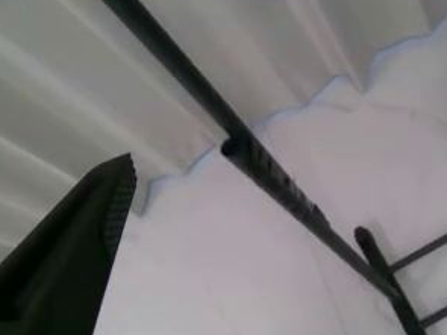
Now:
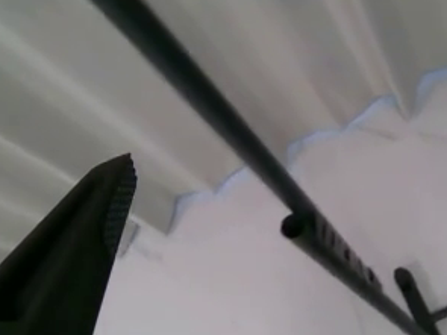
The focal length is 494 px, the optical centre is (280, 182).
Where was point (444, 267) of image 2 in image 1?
[400, 222]
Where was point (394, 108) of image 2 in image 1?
[350, 84]
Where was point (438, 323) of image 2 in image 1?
[396, 274]
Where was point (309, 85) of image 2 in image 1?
[269, 65]
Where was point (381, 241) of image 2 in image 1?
[343, 204]
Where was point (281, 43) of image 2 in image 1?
[238, 25]
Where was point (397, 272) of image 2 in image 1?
[357, 230]
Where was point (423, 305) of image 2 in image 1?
[382, 258]
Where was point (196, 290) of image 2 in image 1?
[172, 265]
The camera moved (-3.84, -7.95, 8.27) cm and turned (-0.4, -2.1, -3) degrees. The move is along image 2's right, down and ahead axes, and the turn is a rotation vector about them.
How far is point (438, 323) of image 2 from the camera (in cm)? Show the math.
In image 1: (396, 274)
Lens distortion: small
With the camera's turn undone = (396, 274) rotated by (0.4, 2.1, 3) degrees = (410, 278)
Parallax in y = 278 - 323 = -45 px
Pixels from centre = 278 - 182 = 96 px
Depth = (focal length · move down - pixels from centre · move ahead) / parallax = (494 · (-7.95) - 96 · 8.27) / (-45) = (-3927.3 - 793.92) / (-45) = -4721.22 / (-45) = 104.9 cm
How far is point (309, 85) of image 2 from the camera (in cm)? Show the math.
In image 1: (269, 65)
Lens distortion: small
With the camera's turn undone = (269, 65) rotated by (0.4, 2.1, 3) degrees = (293, 61)
Parallax in y = 61 - 85 = -24 px
Pixels from centre = 61 - 182 = -121 px
Depth = (focal length · move down - pixels from centre · move ahead) / parallax = (494 · (-7.95) - (-121) · 8.27) / (-24) = (-3927.3 - (-1000.67)) / (-24) = -2926.63 / (-24) = 121.9 cm
